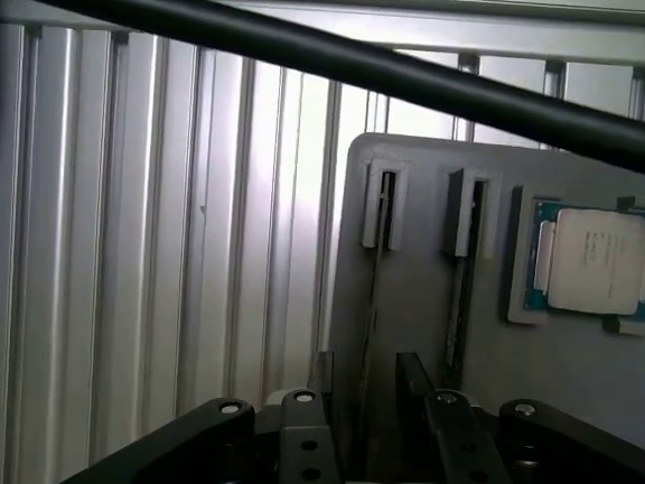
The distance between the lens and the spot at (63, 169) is 8 inches.
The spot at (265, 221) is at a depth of 8 inches.
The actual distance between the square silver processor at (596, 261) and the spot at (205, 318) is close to 7 inches.
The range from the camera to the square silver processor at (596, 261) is 7 inches.
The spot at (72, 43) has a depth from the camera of 8 inches.
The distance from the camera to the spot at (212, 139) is 8 inches.
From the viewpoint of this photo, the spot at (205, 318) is 8 inches away.
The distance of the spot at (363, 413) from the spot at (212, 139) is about 6 inches.
